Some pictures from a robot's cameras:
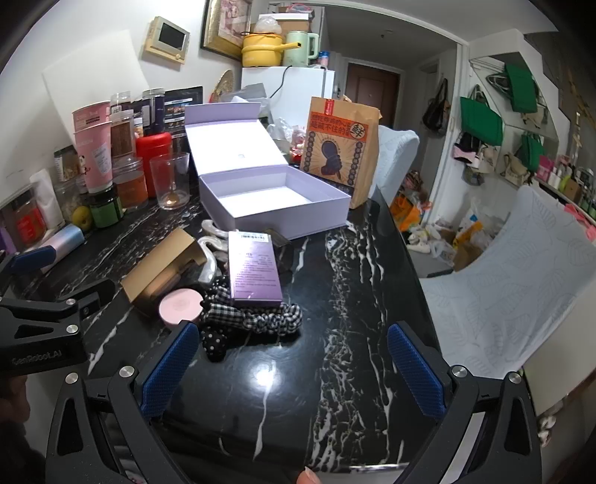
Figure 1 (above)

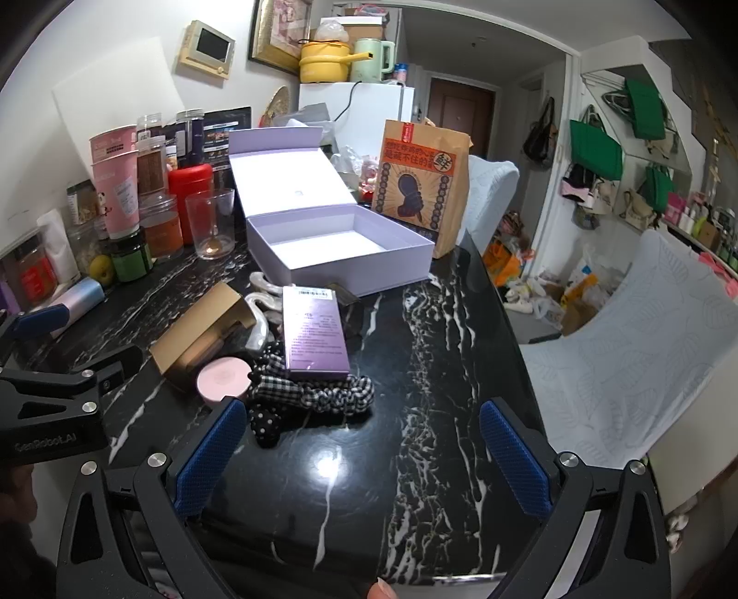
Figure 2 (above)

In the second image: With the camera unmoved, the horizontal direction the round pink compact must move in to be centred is right.
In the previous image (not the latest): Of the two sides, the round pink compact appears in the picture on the left.
